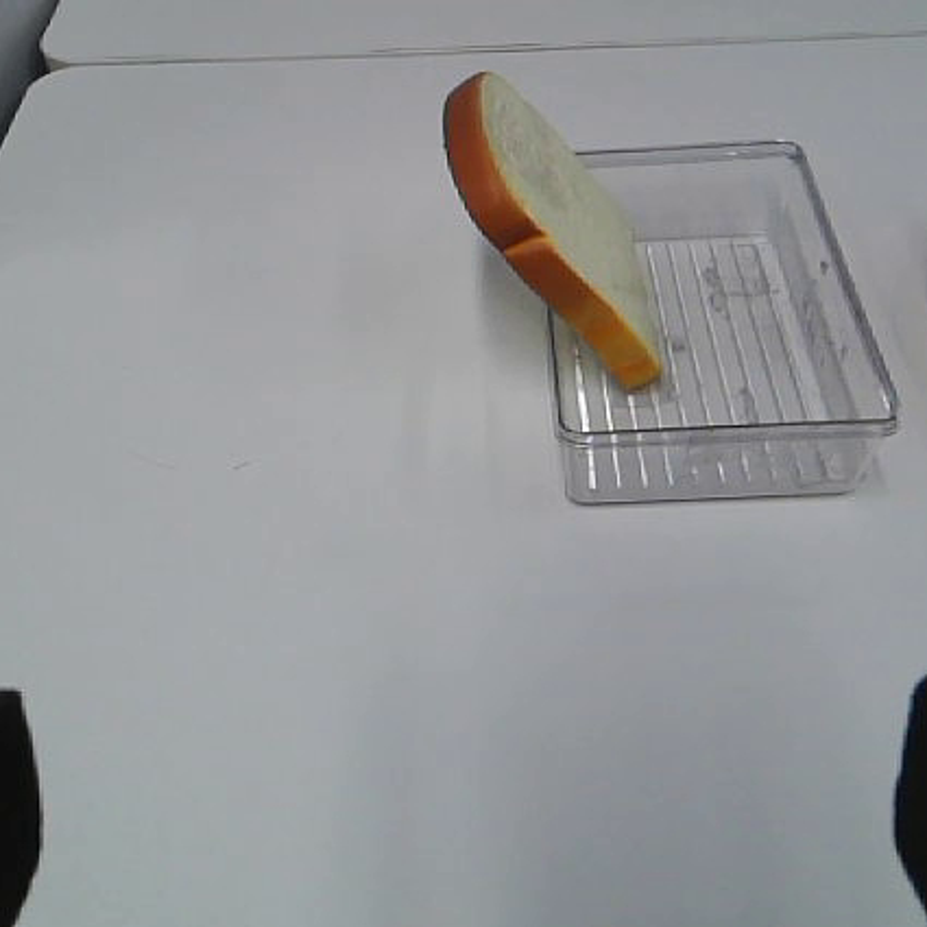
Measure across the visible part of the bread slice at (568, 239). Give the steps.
Physical span ≈ 14.1 cm
Edges: (447, 98), (657, 343)
Span in the image = √((657 − 447)² + (343 − 98)²) = 323 px
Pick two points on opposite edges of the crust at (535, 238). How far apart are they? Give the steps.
Physical span ≈ 14.5 cm
Edges: (449, 97), (625, 386)
Span in the image = √((625 − 449)² + (386 − 97)²) = 338 px
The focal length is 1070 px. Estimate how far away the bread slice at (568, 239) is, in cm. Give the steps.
Distance from the camera = focal length × physical span / span in the image = 1070 × 14.1 / 323 = 46.7 cm
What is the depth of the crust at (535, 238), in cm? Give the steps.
Distance from the camera = focal length × physical span / span in the image = 1070 × 14.5 / 338 = 45.9 cm
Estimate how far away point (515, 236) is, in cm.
42.9
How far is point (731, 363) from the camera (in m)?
0.506
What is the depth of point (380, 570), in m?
0.436
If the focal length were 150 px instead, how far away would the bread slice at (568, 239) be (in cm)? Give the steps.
Distance from the camera = focal length × physical span / span in the image = 150 × 14.1 / 323 = 6.5 cm
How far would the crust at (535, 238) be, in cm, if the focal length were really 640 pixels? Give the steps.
Distance from the camera = focal length × physical span / span in the image = 640 × 14.5 / 338 = 27.5 cm
